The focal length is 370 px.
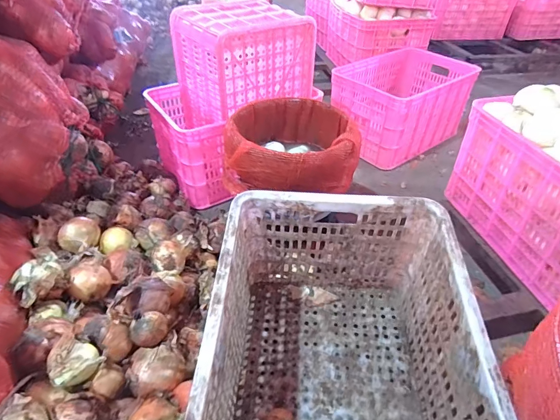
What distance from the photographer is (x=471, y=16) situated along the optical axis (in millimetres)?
2346

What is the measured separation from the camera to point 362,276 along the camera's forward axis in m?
0.78

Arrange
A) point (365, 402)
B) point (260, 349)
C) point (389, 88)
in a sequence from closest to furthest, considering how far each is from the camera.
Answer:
point (365, 402) → point (260, 349) → point (389, 88)

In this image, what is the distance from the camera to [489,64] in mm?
2361

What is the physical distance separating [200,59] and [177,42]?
0.430 ft

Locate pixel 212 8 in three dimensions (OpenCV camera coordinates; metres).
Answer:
(-0.211, -0.630, 1.154)

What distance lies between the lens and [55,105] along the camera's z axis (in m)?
0.84

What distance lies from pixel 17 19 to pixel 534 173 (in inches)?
50.75

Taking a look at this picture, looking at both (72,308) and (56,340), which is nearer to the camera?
(56,340)

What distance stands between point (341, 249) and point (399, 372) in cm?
25.2

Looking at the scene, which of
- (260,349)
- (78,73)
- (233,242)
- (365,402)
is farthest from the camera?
(78,73)

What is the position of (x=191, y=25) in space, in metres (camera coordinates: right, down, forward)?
(-0.260, -0.543, 1.088)

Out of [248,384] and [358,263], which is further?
[358,263]

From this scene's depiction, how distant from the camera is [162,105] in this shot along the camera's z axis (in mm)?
1303

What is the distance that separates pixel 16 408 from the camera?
1.680ft

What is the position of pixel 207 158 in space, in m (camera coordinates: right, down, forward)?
(-0.225, -0.159, 1.137)

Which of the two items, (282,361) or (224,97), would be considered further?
(224,97)

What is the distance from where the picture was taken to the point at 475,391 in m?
0.45

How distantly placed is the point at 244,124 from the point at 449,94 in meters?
0.92

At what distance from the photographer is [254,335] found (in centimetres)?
74.5

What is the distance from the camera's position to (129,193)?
104.6cm

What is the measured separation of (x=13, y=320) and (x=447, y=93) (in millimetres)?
1513

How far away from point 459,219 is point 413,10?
3.502 feet
